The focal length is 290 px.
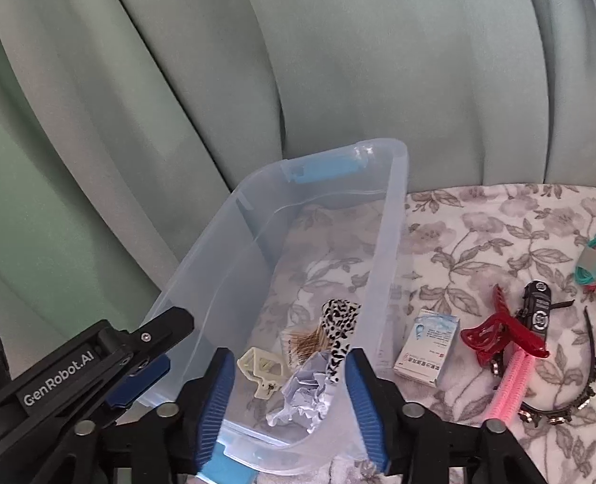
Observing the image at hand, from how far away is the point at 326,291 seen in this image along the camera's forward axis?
394mm

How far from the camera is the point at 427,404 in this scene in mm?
223

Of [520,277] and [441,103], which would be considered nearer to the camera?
[520,277]

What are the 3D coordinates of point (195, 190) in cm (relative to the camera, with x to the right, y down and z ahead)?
(-13.6, -7.2, 36.9)

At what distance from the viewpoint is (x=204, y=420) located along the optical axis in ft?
0.226

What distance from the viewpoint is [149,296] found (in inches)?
15.03

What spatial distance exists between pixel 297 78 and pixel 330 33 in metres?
0.076

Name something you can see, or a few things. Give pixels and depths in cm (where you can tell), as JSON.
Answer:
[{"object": "floral blanket", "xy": [470, 238], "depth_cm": 34.5}, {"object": "black headband", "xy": [586, 395]}, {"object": "small white box", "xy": [425, 346], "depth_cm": 24.7}, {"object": "small black gadget", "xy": [536, 308]}, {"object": "pink comb", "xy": [513, 384], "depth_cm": 17.1}]

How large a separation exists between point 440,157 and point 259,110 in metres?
0.267

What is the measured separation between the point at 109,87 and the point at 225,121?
0.550 feet

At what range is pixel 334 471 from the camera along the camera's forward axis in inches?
8.25

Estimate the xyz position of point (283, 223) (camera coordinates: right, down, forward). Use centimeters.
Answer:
(-2.0, -2.7, 41.3)

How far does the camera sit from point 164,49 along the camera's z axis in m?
0.286

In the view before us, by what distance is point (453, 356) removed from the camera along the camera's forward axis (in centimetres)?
24.8

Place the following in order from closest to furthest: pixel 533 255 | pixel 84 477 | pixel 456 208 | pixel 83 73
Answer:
pixel 84 477
pixel 83 73
pixel 533 255
pixel 456 208

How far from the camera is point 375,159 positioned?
299mm

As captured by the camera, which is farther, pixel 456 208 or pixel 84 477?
pixel 456 208

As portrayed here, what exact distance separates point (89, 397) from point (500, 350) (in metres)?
0.309
